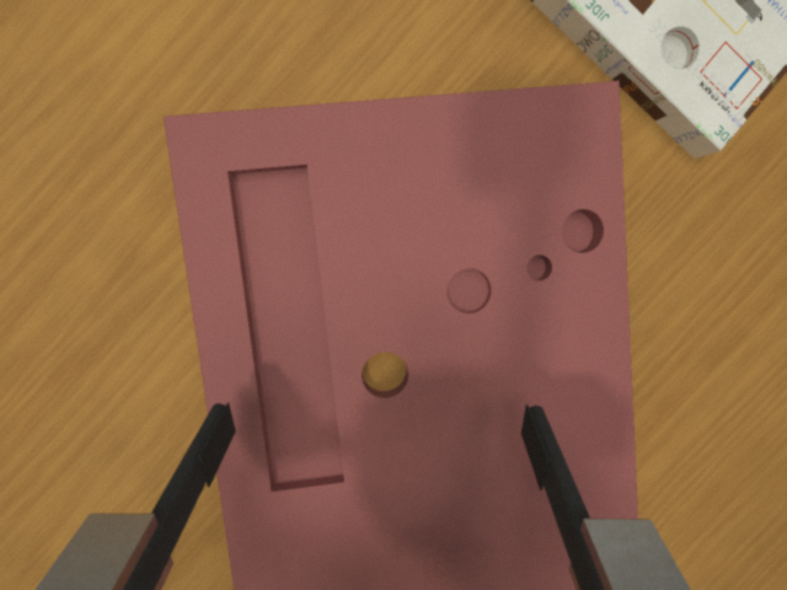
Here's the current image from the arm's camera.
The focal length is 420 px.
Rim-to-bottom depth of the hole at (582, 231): 0.8 centimeters
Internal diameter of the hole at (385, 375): 1.8 centimeters
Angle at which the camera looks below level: 83°
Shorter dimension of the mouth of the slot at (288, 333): 2.9 centimeters
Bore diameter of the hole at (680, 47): 1.5 centimeters
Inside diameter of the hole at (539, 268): 1.0 centimeters
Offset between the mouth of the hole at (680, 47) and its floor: 0.6 centimeters
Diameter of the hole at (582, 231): 1.7 centimeters
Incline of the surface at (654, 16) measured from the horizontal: 0°
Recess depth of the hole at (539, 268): 0.6 centimeters
